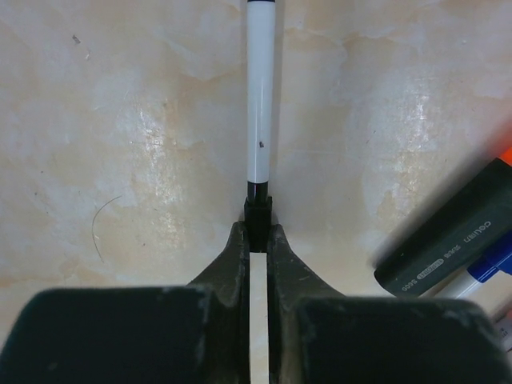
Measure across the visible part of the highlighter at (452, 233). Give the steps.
True span ≈ 2.6 cm
Edge pixels: (434, 213), (473, 258)
Span in pixels = √((473 − 434)² + (258 − 213)²) = 60 px
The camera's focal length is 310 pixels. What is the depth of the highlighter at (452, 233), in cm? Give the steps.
Depth = focal length × true span / span in pixels = 310 × 2.6 / 60 = 13.4 cm
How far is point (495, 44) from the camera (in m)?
0.111
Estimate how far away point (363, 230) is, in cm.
14.6
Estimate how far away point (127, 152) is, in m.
0.141
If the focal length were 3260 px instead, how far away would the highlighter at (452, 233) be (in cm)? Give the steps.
Depth = focal length × true span / span in pixels = 3260 × 2.6 / 60 = 141.3 cm
